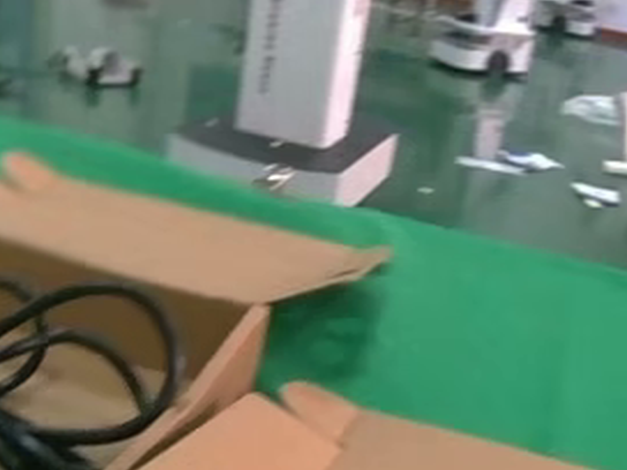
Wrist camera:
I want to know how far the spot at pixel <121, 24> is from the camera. 519.1 centimeters
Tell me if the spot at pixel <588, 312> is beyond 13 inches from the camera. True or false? true
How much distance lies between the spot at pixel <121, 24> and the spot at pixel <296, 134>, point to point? 290.3 centimeters
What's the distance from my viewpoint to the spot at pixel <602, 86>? 566.4 centimeters
